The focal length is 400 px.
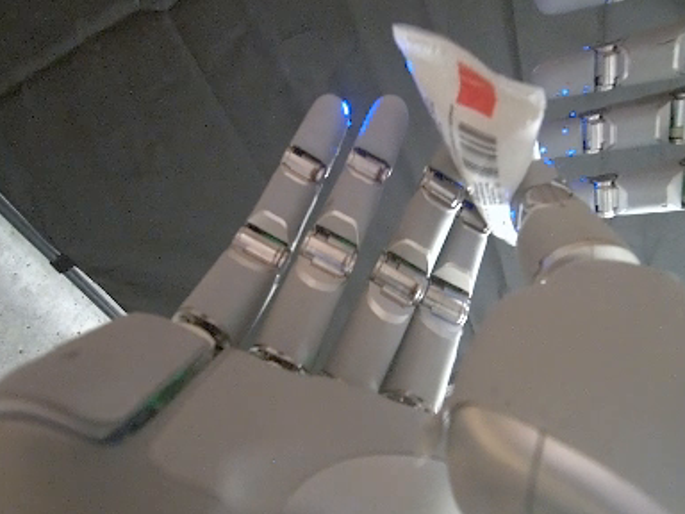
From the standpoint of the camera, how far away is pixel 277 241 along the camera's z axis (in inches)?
4.37

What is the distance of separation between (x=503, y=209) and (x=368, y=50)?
472 mm

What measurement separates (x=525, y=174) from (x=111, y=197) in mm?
681

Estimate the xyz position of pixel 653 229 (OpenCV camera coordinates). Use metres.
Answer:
(0.524, -0.043, 0.637)

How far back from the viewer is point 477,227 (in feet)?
0.410

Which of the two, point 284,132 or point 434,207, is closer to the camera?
point 434,207

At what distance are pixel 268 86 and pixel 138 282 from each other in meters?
0.409

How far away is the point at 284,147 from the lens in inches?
23.43

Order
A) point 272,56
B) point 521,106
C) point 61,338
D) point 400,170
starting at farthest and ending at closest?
point 61,338 > point 400,170 > point 272,56 > point 521,106

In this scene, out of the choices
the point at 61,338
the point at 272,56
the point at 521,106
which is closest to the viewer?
the point at 521,106

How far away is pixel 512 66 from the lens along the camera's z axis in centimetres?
52.4

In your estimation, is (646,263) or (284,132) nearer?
(284,132)

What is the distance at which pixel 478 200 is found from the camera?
0.378 ft

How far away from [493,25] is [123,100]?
1.620 feet

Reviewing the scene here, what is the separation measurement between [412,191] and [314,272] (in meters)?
0.526

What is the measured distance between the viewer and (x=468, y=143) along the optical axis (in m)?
0.103

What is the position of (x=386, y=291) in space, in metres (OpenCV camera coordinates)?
(0.013, 0.010, 0.115)

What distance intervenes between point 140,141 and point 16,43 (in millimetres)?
160

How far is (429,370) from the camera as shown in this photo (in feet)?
0.365

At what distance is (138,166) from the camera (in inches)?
24.55

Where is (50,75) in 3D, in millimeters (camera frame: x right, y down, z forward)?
(-378, -216, 564)

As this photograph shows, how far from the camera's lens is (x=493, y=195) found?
0.111 meters
